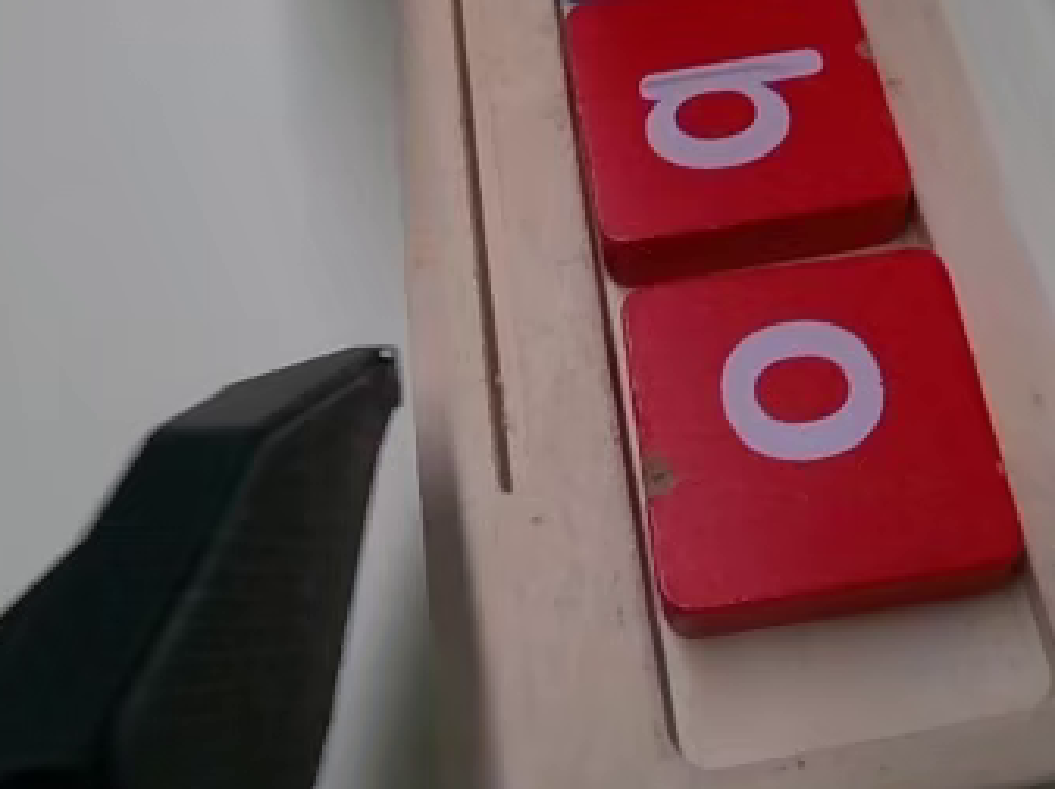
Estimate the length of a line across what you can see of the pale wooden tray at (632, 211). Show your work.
True size: about 6.2 cm
Endpoints: (409, 256), (983, 141)
Size in pixels = sqrt((983 - 409)^2 + (256 - 141)^2) = 585 px
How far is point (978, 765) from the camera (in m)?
0.099
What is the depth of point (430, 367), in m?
0.121
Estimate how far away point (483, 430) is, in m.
0.116
